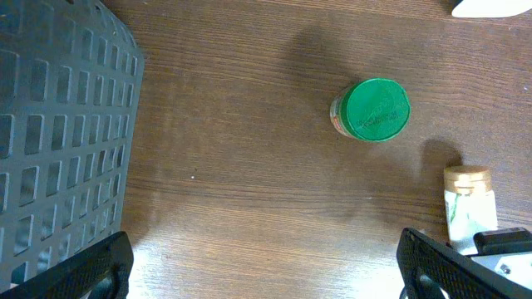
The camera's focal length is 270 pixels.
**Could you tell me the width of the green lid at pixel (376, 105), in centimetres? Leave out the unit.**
6.8

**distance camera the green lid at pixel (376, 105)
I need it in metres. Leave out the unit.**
0.277

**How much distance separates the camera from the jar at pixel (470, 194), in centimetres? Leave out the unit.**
32.4

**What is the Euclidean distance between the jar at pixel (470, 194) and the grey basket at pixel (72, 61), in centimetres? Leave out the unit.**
43.2

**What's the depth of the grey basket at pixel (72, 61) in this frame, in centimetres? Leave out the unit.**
20.9

